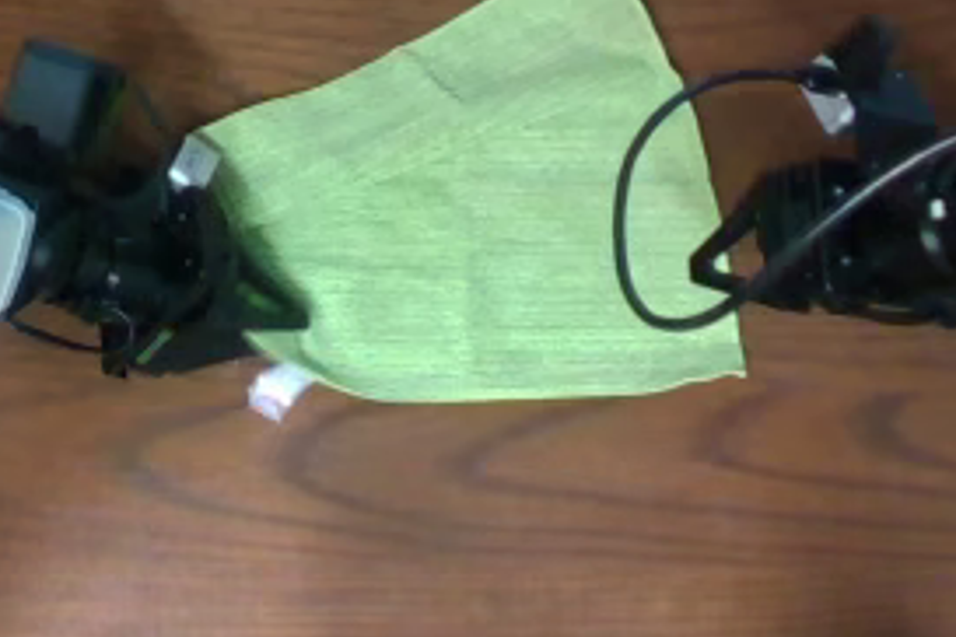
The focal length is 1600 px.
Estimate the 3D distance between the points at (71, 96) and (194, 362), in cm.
17.1
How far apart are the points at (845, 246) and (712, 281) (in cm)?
8.5
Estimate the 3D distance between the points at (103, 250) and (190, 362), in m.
0.09
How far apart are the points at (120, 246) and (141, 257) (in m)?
0.01
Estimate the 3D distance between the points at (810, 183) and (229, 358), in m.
0.32
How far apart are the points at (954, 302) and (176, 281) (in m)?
0.38
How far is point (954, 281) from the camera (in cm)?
69.5
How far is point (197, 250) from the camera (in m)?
0.82
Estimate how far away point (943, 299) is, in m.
0.74
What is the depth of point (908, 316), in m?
0.74
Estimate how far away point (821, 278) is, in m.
0.70
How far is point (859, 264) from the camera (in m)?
0.71
